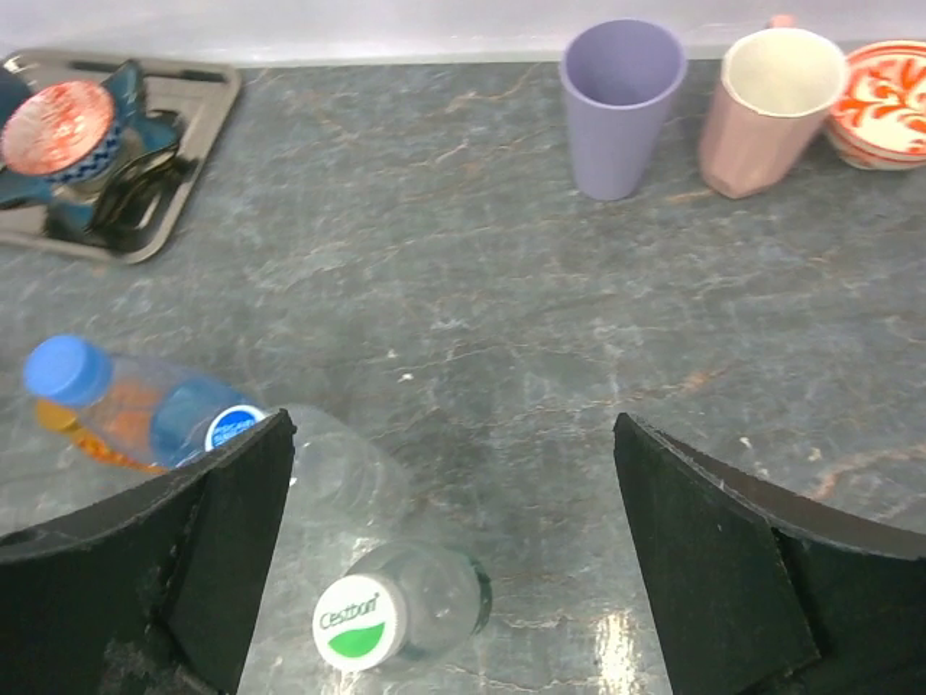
If the gripper is at the image centre, which way, right or left, must it move in the image to get away from the blue cap at column 68, row 372? right
With the camera held level facing south, which way from centre lies the blue cap at column 68, row 372, west or east? east
